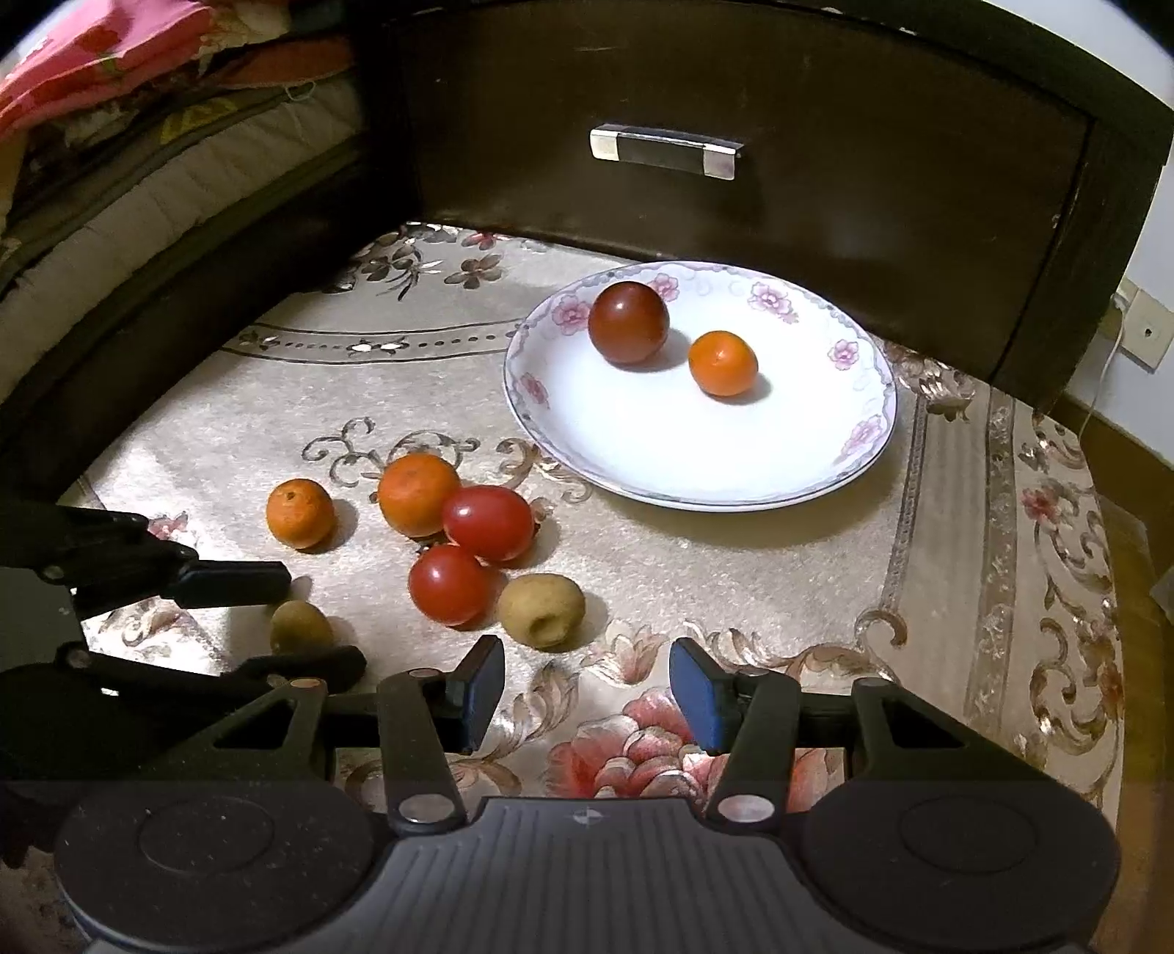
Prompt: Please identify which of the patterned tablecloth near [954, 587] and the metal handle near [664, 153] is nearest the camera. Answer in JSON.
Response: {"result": "patterned tablecloth"}

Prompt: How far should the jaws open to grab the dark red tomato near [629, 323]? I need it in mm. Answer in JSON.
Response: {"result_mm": 40}

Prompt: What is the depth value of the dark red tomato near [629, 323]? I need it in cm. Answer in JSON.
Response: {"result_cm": 24.6}

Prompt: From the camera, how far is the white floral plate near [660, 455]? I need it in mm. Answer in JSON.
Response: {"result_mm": 233}

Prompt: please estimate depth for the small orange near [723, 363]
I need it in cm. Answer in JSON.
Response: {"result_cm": 23.4}

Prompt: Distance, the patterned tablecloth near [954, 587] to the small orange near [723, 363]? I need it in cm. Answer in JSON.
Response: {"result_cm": 14.2}

